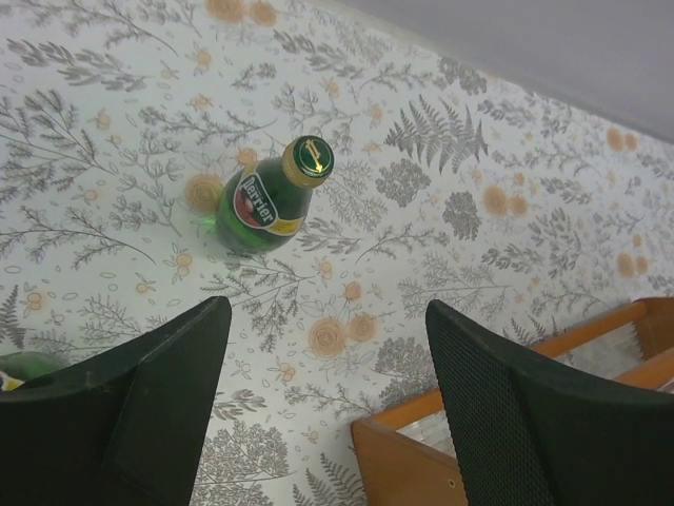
depth to the point at (555, 305):
54.8 centimeters
the point at (608, 342) z distance from camera:
57.5 centimeters
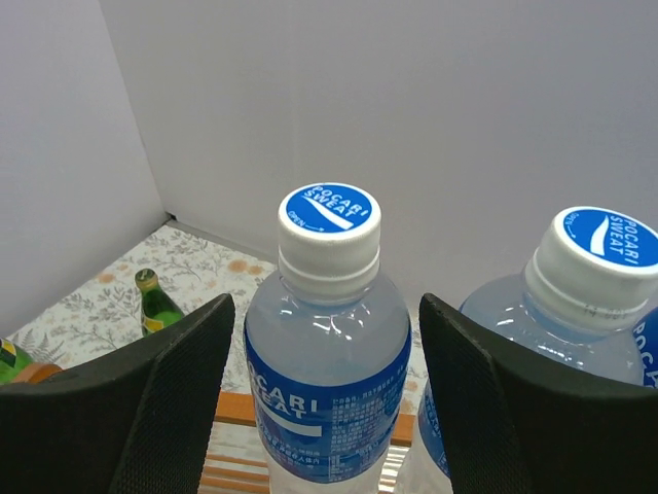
depth to the point at (453, 358):
10.7 centimeters
the point at (592, 365) z distance from camera:
11.6 centimeters
